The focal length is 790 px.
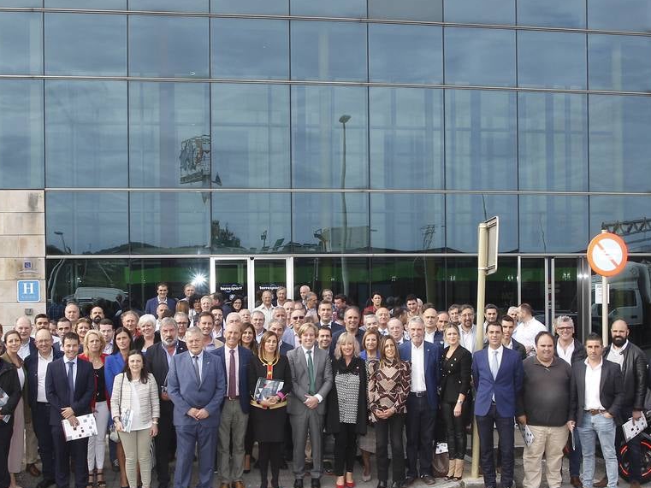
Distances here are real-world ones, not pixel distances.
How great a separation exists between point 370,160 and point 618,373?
9.72 meters

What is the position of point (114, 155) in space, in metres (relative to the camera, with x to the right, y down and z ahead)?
(-4.37, -1.83, 16.57)

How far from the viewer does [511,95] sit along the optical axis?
1795 cm

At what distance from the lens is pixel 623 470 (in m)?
8.92

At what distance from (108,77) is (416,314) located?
891 cm

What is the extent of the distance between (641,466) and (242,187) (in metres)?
10.3

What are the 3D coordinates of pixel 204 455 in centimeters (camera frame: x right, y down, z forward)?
(-132, 232, 850)

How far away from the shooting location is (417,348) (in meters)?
9.08

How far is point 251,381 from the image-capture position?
29.1 ft

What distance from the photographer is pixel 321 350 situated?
9.07 metres

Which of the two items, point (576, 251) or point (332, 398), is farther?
point (576, 251)

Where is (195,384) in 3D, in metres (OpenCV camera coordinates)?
(-1.41, 1.52, 8.47)

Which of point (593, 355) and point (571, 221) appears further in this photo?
point (571, 221)

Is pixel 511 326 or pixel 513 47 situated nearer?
pixel 511 326

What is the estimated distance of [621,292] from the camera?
58.1 ft

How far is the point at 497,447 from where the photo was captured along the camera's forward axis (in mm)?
10209

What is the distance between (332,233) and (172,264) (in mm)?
3425

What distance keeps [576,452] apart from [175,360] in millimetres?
4710

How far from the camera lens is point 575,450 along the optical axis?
9.00 meters

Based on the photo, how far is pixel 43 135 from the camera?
53.9ft

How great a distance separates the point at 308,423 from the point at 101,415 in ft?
7.89
